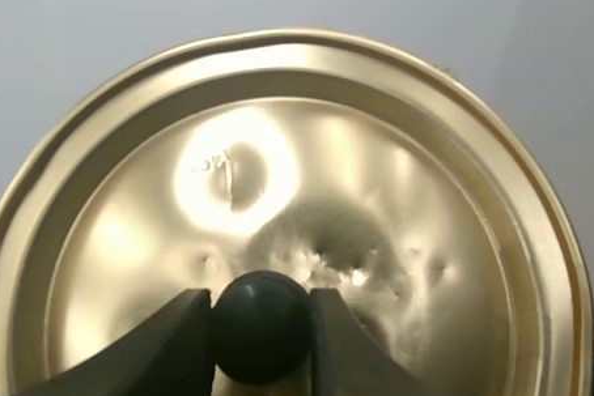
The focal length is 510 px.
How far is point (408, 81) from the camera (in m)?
0.14
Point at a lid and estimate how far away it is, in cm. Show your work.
Position in the image: (319, 157)
Opposite edges: (1, 203), (585, 275)
Apparent size = sqrt((585 - 1)^2 + (275 - 203)^2) = 588 px
Real size: about 16.0 cm
Distance from the camera = focal length * real size / apparent size = 510 * 16.0 / 588 = 13.9 cm
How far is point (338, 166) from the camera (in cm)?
14.8
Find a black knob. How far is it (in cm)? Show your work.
Position in the image: (261, 313)
Opposite edges: (260, 271), (260, 383)
Apparent size = 383 - 271 = 112 px
Real size: about 2.7 cm
Distance from the camera = focal length * real size / apparent size = 510 * 2.7 / 112 = 12.3 cm
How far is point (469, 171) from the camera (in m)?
0.14
